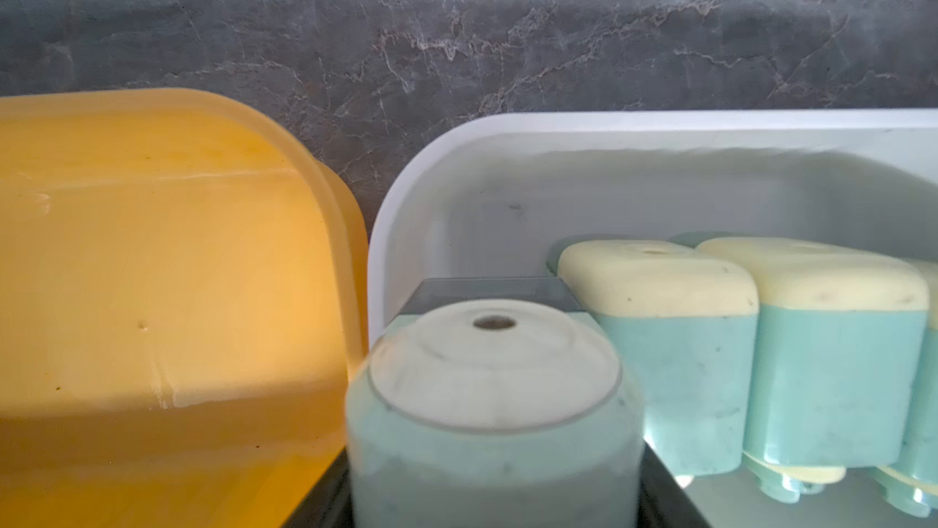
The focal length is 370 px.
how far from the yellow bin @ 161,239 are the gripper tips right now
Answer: About 7.1 inches straight-line.
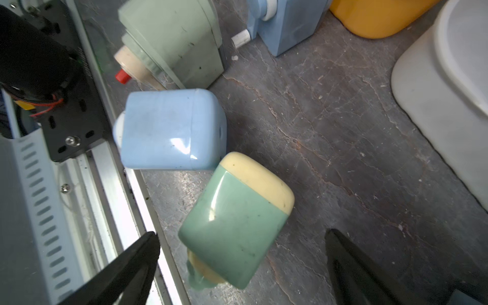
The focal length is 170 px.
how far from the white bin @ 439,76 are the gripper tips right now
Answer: About 7.2 inches straight-line.
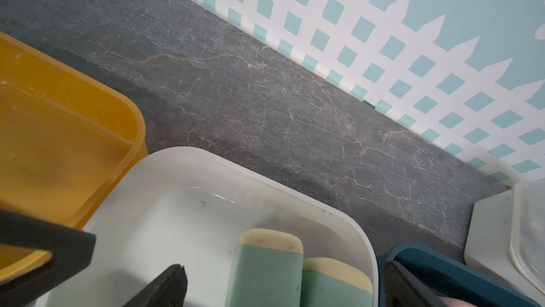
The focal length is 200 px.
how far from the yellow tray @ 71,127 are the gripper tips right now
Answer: About 11.3 inches straight-line.
